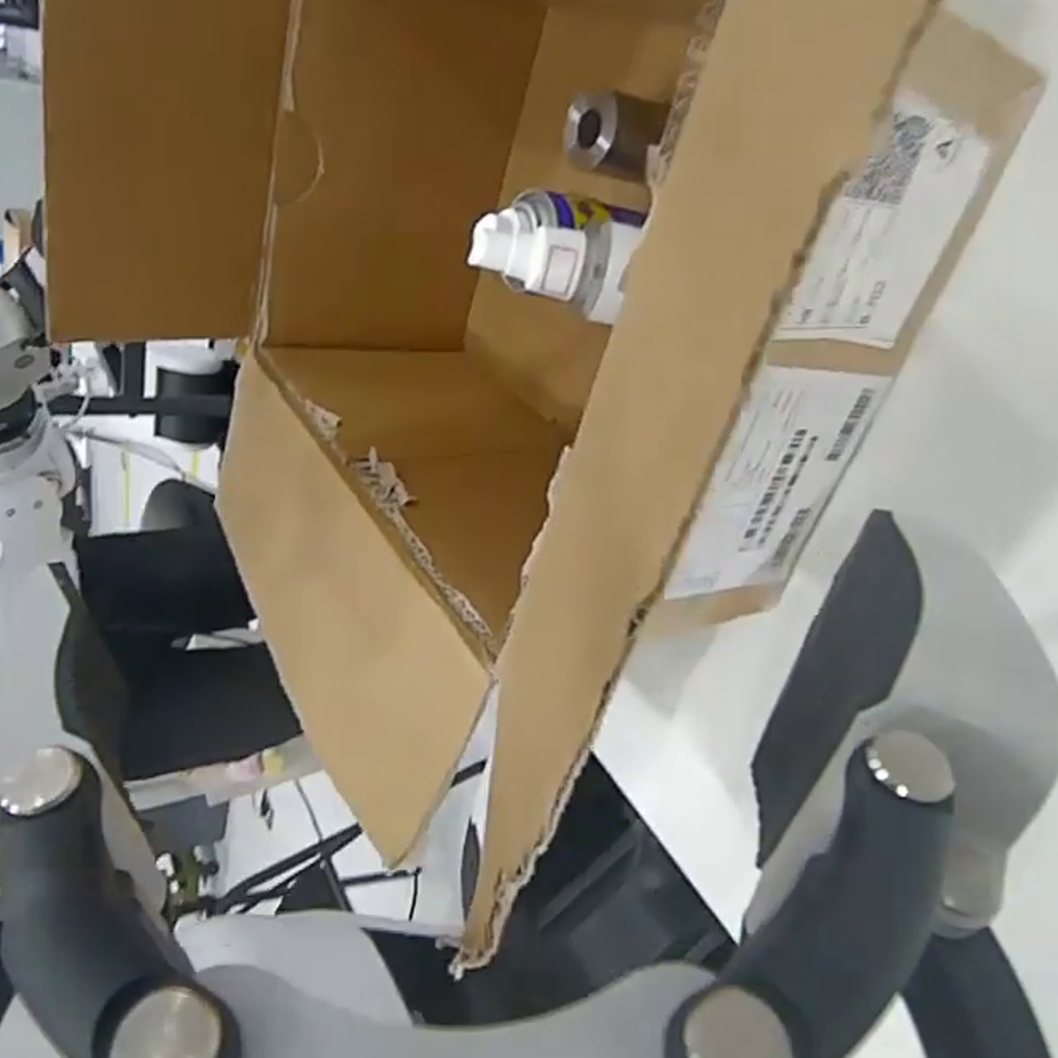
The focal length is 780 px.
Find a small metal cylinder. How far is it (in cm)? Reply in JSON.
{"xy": [607, 128], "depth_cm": 35.7}
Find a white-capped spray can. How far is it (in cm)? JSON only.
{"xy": [552, 254], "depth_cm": 34.0}
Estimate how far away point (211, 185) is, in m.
0.430
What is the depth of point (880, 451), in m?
0.319
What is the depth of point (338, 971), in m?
0.542
